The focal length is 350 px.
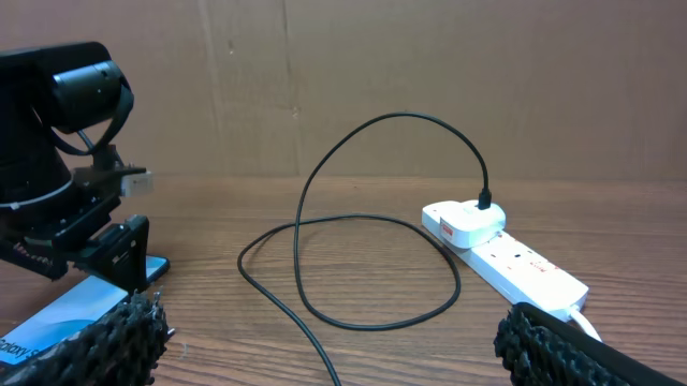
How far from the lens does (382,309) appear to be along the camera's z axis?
0.343 meters

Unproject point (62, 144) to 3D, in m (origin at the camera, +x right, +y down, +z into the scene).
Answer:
(-0.240, -0.041, 0.298)

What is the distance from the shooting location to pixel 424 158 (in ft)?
2.005

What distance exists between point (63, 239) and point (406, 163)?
0.490m

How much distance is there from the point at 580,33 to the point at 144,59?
70.2 cm

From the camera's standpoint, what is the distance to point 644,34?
19.36 inches

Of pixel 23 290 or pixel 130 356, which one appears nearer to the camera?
pixel 130 356

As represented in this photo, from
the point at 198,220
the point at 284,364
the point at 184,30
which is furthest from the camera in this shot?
the point at 184,30

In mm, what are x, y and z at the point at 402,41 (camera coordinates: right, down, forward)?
(96, -234, 540)

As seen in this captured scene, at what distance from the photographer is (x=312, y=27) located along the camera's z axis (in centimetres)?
55.1

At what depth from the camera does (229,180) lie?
0.649 meters

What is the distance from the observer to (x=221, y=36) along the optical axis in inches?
22.66

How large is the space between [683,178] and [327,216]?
1.909 ft

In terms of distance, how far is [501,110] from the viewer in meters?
0.560

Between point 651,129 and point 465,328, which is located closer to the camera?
point 465,328

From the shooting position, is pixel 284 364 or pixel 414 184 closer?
pixel 284 364

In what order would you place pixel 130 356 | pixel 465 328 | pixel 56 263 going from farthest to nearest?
pixel 56 263, pixel 465 328, pixel 130 356

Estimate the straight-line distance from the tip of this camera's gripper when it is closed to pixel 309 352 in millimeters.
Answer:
234

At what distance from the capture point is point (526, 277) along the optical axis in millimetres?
335

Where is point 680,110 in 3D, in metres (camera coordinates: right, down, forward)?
(0.515, -0.122, 0.524)

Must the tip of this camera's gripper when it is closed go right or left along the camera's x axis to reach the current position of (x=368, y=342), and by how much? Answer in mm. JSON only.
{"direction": "right", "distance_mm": 25}

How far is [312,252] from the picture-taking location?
43.4cm

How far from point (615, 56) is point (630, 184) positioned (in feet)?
0.673

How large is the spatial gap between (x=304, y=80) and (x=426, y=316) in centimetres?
42.3

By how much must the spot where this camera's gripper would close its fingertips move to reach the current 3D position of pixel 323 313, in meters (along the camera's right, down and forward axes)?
(-0.016, 0.085, 0.246)

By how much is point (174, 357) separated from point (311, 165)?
40.5 cm

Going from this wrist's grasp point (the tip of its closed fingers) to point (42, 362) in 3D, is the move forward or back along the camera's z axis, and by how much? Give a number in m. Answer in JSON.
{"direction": "back", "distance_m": 0.034}
